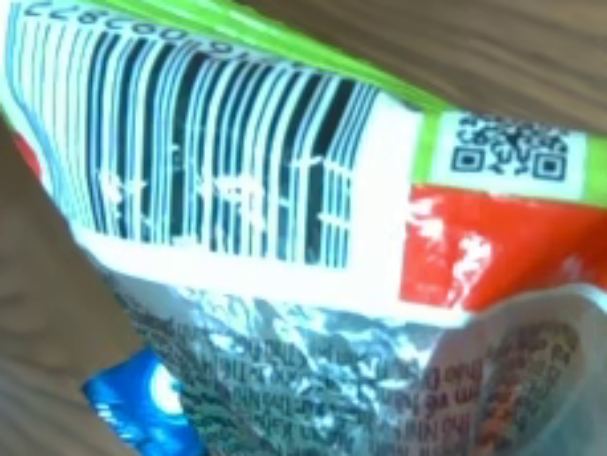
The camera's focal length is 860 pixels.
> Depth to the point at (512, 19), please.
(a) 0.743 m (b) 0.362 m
b
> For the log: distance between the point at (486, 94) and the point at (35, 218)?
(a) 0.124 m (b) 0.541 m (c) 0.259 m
c
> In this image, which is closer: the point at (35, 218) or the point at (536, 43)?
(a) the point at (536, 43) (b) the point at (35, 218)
a
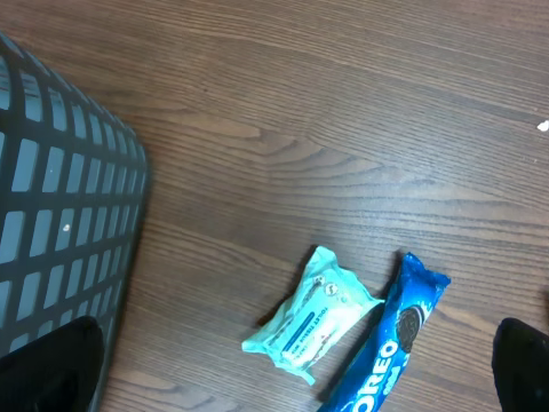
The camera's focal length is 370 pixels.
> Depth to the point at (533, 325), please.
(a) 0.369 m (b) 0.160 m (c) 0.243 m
a
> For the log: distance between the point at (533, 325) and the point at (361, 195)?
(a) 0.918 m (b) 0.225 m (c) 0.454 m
b
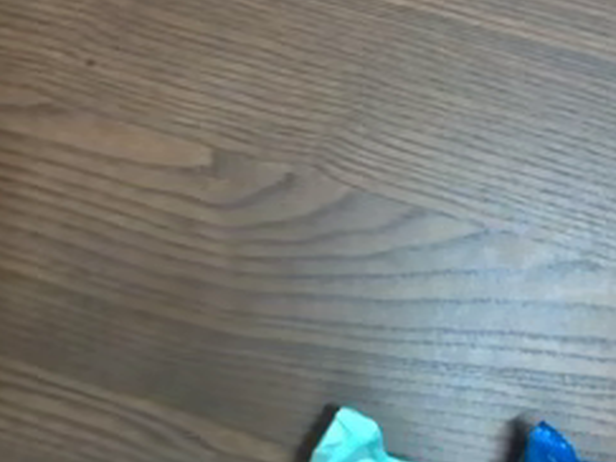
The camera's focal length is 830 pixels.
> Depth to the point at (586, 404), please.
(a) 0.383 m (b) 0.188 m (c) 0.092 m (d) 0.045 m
a
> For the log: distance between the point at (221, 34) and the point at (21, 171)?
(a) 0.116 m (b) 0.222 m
a
